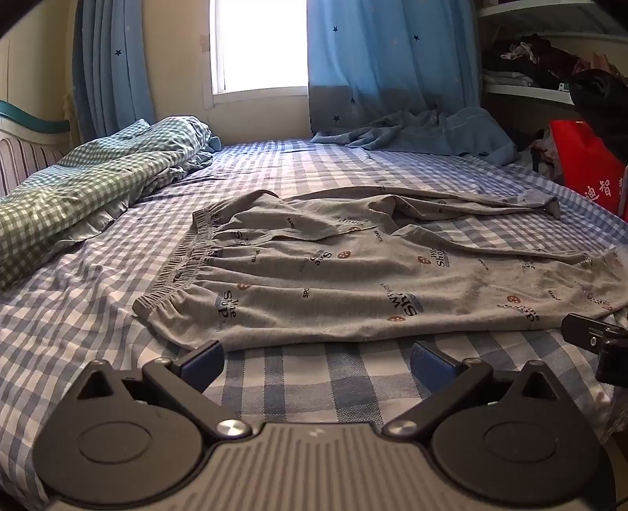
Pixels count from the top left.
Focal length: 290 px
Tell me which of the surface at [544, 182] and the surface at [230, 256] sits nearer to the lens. surface at [230, 256]
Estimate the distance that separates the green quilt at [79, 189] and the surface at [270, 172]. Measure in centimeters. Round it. 50
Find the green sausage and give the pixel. No green sausage in this image.
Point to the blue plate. Not in this picture.
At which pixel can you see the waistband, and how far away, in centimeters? [177, 271], 33 cm
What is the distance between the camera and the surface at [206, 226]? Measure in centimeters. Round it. 43
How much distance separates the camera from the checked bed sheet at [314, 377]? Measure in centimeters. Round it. 20
